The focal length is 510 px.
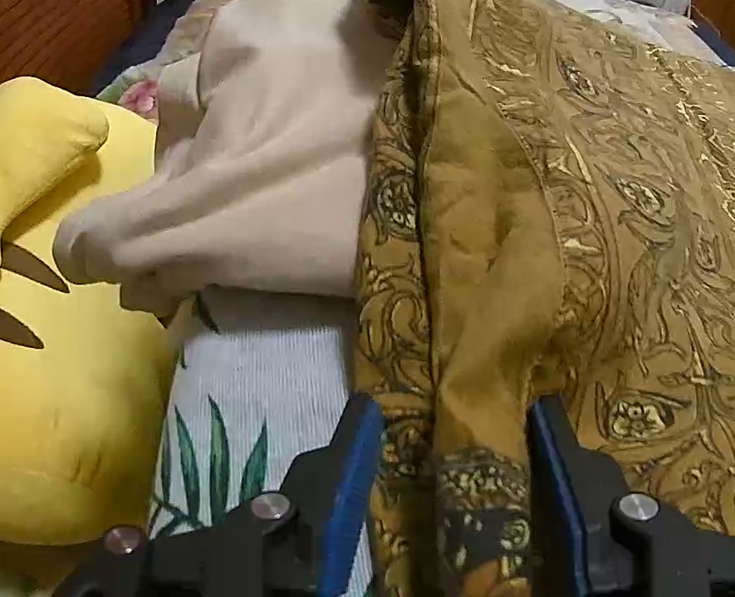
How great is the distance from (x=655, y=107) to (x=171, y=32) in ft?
2.960

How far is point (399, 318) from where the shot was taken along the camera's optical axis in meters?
0.122

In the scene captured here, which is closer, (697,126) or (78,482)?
(697,126)

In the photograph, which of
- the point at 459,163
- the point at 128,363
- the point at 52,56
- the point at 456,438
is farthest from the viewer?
the point at 52,56

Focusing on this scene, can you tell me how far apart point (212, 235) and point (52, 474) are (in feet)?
0.690

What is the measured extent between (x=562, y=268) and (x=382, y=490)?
6.7 cm

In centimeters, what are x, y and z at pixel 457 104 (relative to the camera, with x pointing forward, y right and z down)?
(13.9, 2.5, -5.6)

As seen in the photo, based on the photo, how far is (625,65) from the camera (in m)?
0.210

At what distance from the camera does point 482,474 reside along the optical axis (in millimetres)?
86

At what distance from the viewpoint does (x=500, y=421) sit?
0.318 ft

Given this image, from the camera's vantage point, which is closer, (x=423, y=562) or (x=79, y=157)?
(x=423, y=562)

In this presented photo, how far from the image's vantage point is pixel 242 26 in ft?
0.593

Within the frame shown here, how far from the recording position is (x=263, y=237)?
0.143 meters

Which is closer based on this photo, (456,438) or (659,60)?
(456,438)

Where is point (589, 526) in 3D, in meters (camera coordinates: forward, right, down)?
(0.070, 0.034, 0.037)

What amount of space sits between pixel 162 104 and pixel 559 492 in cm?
19.9

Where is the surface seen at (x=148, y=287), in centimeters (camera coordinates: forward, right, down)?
(15.3, -7.1, -0.3)

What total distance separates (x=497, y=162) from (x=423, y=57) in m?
0.044

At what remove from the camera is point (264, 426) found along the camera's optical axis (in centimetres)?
12.7

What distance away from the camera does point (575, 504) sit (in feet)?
0.246

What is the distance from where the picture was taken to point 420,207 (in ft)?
0.426

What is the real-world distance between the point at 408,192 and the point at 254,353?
62 millimetres

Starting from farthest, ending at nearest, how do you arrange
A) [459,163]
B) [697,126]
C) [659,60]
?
[659,60] → [697,126] → [459,163]
